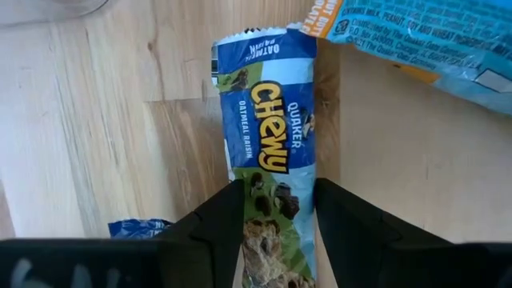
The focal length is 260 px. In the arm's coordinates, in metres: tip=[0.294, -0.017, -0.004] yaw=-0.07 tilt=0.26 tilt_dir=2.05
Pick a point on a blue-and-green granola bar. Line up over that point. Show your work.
Blue-and-green granola bar: at (268, 144)
Going straight down, the gripper lands at: (281, 191)
Offset right in the picture: about -0.005 m
Offset up in the picture: about 0.022 m
Picture right, in the arm's axes = (cos(yaw), sin(yaw)) = (cos(-0.07), sin(-0.07)) = (0.998, -0.070)
Picture up, in the arm's axes = (-sin(yaw), cos(yaw)) = (0.070, 0.998)
Move = offset right * picture right + offset up * picture up = -0.005 * (0.998, -0.070) + 0.022 * (0.070, 0.998) = (-0.003, 0.022) m
New position = tip + move = (0.294, -0.017) + (-0.003, 0.022) = (0.291, 0.005) m
Length of the move = sqrt((-0.003)^2 + 0.022^2) = 0.022 m
Lined up before moving (within 0.02 m)? 0.022 >= 0.02, so no
